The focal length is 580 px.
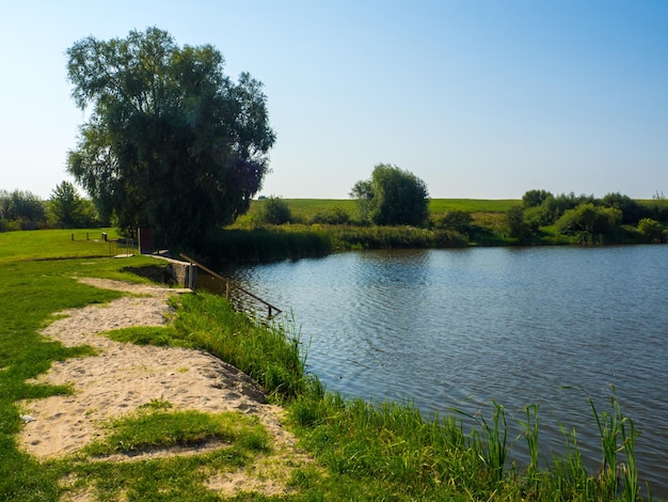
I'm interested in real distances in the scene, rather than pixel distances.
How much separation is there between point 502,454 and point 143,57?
4266 cm

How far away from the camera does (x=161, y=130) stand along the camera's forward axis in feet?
137

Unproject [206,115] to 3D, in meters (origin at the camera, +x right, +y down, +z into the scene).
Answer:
(-8.99, -9.52, 40.91)

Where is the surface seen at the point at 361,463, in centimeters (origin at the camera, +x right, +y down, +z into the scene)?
(35, 271, 741)

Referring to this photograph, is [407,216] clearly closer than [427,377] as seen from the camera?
No

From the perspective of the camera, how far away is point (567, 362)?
15.9 m

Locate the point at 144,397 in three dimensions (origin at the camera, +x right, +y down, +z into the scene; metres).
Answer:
(-3.09, 2.39, 9.45)

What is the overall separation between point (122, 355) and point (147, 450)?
16.2ft

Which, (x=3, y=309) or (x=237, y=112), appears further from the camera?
(x=237, y=112)

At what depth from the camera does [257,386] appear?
11672mm

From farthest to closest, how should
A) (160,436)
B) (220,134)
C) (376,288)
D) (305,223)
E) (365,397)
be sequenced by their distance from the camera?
(305,223) → (220,134) → (376,288) → (365,397) → (160,436)

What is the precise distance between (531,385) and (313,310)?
12304 mm

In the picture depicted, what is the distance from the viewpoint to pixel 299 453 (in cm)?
783

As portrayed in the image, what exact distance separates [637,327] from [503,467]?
50.7 ft

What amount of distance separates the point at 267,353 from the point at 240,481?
6980 mm

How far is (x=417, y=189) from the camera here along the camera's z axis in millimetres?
77938

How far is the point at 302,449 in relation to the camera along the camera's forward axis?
7.99 meters

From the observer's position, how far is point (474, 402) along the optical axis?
1260 centimetres

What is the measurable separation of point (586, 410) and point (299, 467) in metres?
7.44

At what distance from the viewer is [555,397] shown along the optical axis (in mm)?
12852

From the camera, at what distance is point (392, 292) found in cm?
3017

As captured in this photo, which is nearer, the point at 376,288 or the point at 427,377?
the point at 427,377

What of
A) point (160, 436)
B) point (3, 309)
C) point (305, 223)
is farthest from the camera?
point (305, 223)
